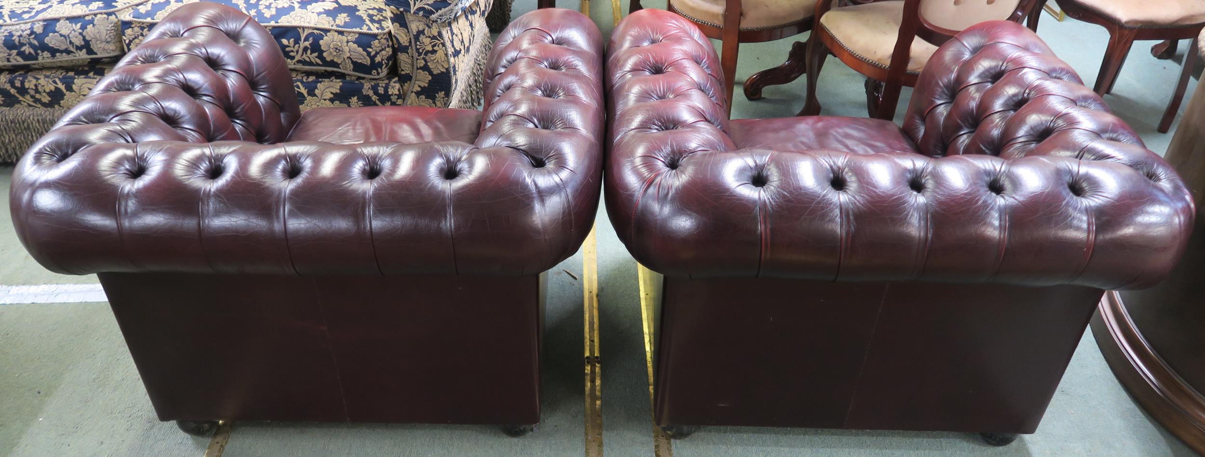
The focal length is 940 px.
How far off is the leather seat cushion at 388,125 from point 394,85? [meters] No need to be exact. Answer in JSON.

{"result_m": 0.6}

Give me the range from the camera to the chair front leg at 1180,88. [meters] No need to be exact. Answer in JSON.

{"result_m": 3.1}

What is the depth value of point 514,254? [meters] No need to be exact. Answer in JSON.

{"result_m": 1.5}

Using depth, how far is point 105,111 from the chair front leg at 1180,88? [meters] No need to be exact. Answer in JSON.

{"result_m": 3.1}

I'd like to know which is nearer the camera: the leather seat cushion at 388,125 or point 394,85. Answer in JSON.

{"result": "leather seat cushion at 388,125"}

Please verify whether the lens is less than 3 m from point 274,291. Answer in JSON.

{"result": true}

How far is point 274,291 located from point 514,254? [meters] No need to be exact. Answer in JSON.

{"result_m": 0.5}

